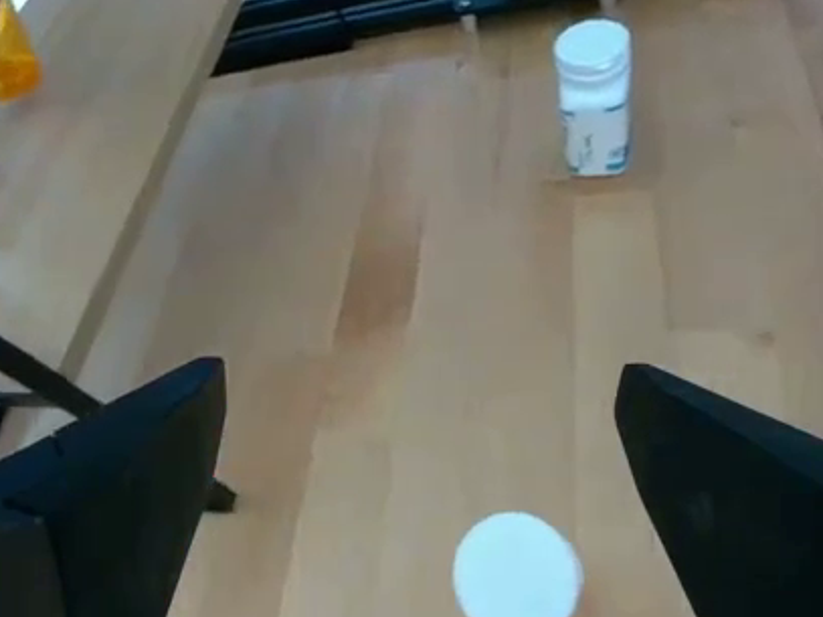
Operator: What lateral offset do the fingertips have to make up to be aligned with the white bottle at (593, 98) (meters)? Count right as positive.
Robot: 0.117
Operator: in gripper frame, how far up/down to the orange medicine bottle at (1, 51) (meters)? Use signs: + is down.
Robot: -0.053
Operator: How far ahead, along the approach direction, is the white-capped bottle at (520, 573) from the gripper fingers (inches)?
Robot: 3.6
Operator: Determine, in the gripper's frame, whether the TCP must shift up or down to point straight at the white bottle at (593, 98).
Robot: up
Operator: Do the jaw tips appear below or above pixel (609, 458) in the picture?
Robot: Above.
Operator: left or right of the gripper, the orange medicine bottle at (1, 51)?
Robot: left
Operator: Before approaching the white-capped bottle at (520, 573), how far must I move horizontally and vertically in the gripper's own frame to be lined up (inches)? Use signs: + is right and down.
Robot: [1.8, 4.9]
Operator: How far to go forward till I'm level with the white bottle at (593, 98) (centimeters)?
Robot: 28.2
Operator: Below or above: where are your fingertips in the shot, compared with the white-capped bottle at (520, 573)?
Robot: Above.
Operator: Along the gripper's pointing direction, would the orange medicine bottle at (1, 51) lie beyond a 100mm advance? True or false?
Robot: True.
